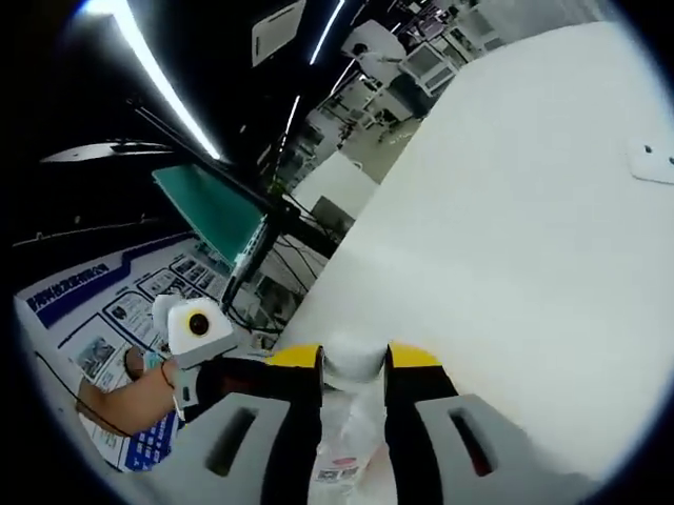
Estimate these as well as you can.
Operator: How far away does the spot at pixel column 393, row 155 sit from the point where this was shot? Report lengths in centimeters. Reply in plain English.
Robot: The depth is 299.2 centimeters.
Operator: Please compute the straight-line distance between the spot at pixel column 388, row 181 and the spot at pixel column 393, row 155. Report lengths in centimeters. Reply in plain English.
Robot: It comes to 286.6 centimeters.
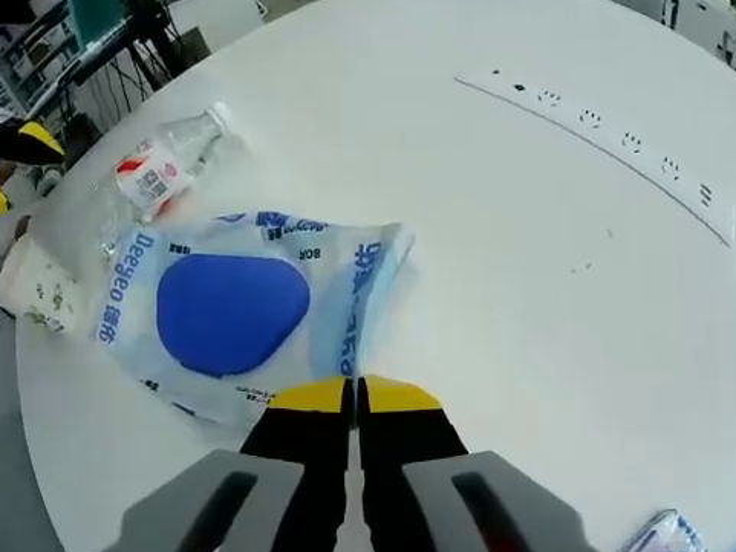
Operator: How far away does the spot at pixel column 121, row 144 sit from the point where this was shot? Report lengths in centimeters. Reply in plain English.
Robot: The depth is 33.8 centimeters.
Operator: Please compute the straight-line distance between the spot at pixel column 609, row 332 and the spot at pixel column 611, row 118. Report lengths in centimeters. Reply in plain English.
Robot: It comes to 19.3 centimeters.
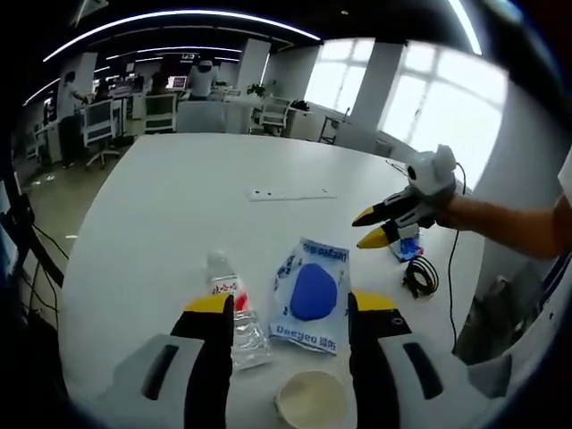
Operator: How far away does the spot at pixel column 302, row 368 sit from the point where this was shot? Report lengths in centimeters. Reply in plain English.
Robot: The depth is 18.5 centimeters.
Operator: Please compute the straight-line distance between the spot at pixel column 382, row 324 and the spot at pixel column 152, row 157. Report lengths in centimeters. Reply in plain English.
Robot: It comes to 73.3 centimeters.
